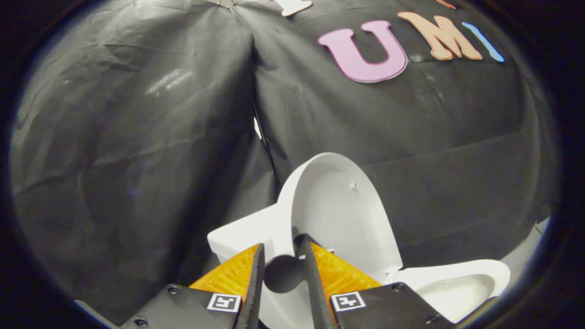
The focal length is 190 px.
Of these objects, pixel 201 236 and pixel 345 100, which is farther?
pixel 345 100

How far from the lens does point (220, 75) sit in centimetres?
52.5

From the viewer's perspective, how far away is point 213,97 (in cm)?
50.3

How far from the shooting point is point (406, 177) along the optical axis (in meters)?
0.563

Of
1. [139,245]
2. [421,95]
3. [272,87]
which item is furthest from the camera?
[272,87]

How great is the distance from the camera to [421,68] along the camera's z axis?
46.0cm

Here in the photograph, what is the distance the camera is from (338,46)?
567 millimetres

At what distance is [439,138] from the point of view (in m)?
0.498

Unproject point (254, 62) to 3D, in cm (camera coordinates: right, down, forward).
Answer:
(-15.9, -51.0, 69.4)

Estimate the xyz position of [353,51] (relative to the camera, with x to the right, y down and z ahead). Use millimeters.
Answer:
(227, -484, 549)

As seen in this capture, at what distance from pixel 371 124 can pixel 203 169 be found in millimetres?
549

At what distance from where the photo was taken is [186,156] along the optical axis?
42.9 cm

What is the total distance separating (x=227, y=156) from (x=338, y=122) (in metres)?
0.392

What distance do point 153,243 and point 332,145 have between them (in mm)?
646

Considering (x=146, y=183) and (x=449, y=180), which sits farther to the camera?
(x=449, y=180)

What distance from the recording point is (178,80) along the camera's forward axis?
424 mm

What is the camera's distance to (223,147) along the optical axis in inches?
21.08

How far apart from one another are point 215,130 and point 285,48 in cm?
51.8

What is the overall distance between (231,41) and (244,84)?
0.254 metres

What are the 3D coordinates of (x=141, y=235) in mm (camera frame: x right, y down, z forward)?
(-352, 183, 299)

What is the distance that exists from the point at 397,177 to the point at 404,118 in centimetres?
23.1

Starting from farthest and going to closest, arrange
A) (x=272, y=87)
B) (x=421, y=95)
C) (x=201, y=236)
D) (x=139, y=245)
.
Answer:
(x=272, y=87), (x=421, y=95), (x=201, y=236), (x=139, y=245)

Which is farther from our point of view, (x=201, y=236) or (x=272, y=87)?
(x=272, y=87)
